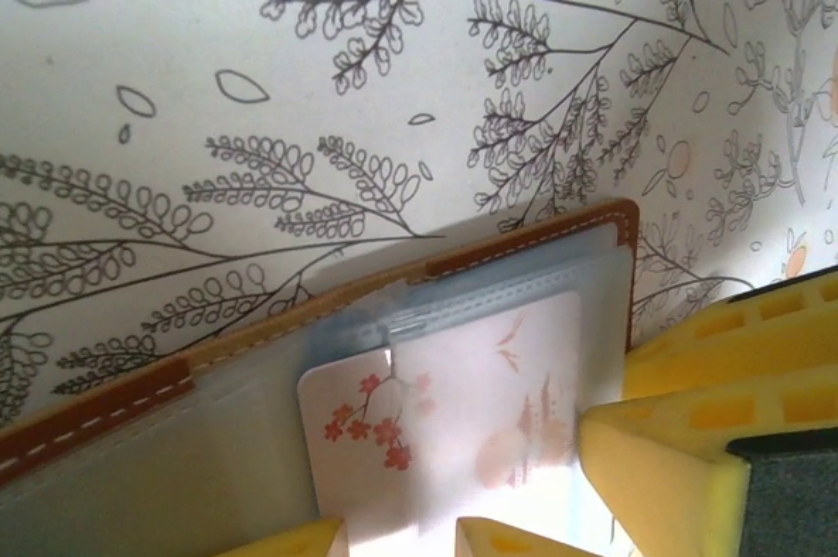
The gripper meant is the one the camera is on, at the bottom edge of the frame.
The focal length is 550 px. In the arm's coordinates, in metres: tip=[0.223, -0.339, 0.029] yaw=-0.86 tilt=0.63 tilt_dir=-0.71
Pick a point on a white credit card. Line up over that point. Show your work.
White credit card: pixel (456, 409)
Where the gripper would land: (388, 531)
Offset right in the image ≈ 0.014 m
Offset up in the image ≈ 0.019 m
Image right, in the arm's axes = (cos(yaw), sin(yaw)) = (cos(-0.86), sin(-0.86)) = (0.652, -0.758)
Image up, in the arm's axes = (-sin(yaw), cos(yaw)) = (0.758, 0.652)
Move = offset right × image right + offset up × image up = 0.014 × (0.652, -0.758) + 0.019 × (0.758, 0.652) = (0.024, 0.002) m
Goal = tip + move = (0.223, -0.339) + (0.024, 0.002) = (0.247, -0.337) m
Distance to move = √(0.024² + 0.002²) = 0.024 m
Lined up before the move (within 0.02 m)? 0.024 ≥ 0.02, so no
